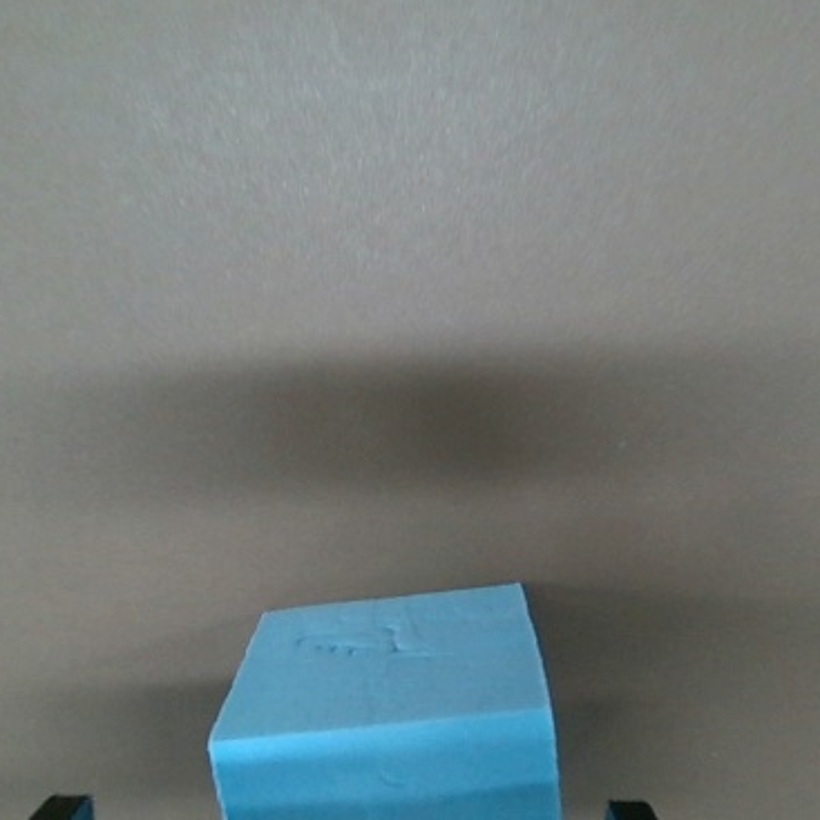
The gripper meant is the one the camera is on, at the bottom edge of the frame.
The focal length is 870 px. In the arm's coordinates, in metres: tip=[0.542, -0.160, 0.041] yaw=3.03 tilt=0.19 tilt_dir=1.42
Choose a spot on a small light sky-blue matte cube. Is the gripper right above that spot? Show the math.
Small light sky-blue matte cube: pixel (394, 794)
Going straight down, the gripper lands at: (352, 817)
Offset right in the picture ≈ 0.009 m
Offset up in the picture ≈ 0.020 m
Picture right, in the arm's axes = (cos(yaw), sin(yaw)) = (cos(3.03), sin(3.03)) = (-0.994, 0.111)
Picture up, in the arm's axes = (-sin(yaw), cos(yaw)) = (-0.111, -0.994)
Move = offset right × picture right + offset up × picture up = 0.009 × (-0.994, 0.111) + 0.020 × (-0.111, -0.994) = (-0.011, -0.019) m
Goal = tip + move = (0.542, -0.160) + (-0.011, -0.019) = (0.531, -0.179) m
Distance to move = √((-0.011)² + (-0.019)²) = 0.022 m
Lined up (within 0.02 m)? 0.022 ≥ 0.02, so no
